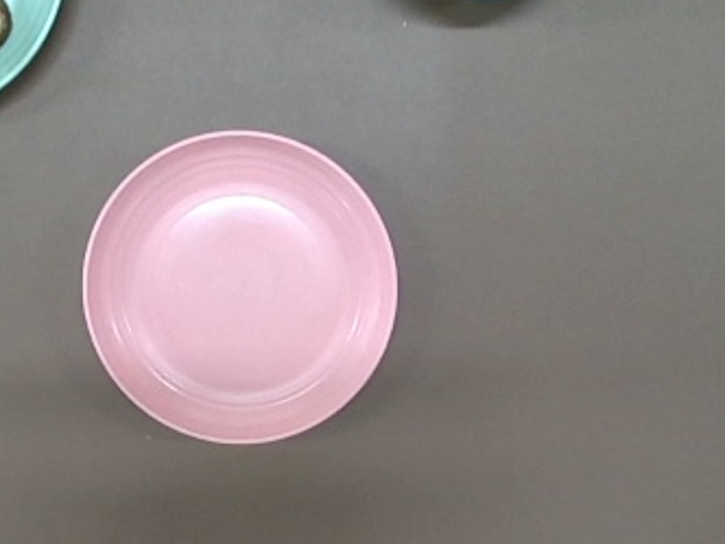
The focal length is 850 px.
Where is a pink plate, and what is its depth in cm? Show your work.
Location: (241, 278)
Endpoints: (84, 287), (396, 287)
Apparent span = 396 − 84 = 312 px
Physical span ≈ 19.8 cm
Depth = focal length × physical span / apparent span = 850 × 19.8 / 312 = 53.9 cm
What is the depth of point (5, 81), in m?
0.516
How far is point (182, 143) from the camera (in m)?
0.517
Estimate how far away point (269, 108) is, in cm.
53.7
